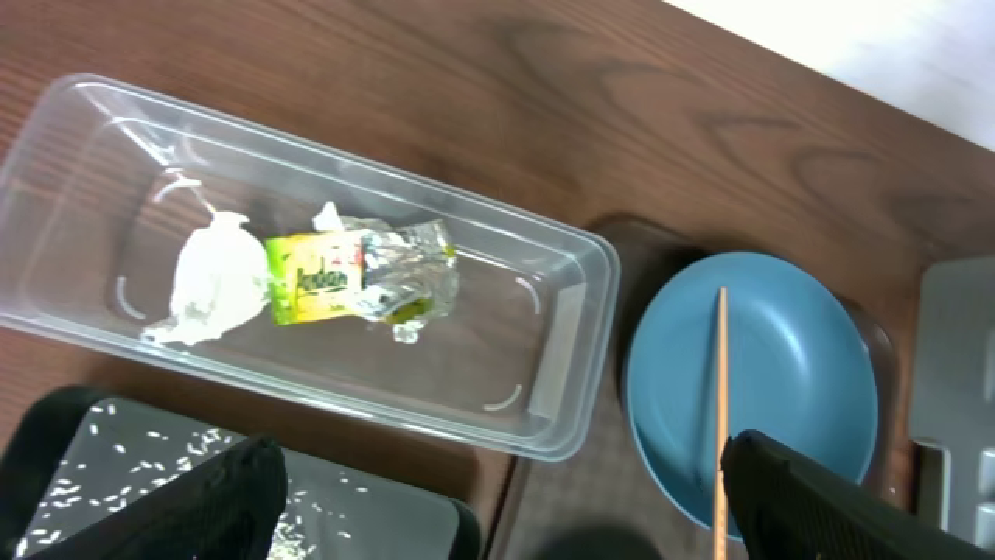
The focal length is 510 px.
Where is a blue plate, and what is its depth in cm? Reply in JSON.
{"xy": [802, 391], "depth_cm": 41.0}
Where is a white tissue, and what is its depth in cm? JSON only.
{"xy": [219, 297], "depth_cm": 30.6}
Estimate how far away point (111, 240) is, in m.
0.325
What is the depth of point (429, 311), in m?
0.260
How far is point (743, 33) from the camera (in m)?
0.477
